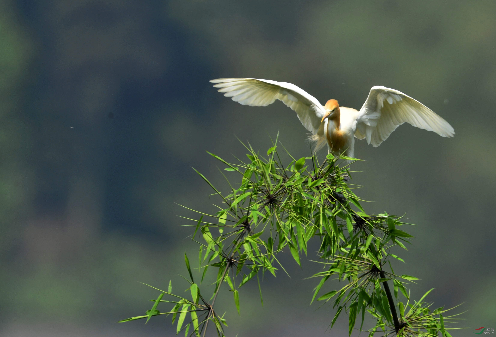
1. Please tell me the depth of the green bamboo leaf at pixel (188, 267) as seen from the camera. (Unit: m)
1.58
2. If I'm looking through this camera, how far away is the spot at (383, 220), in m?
1.84
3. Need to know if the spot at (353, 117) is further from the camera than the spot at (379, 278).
Yep.
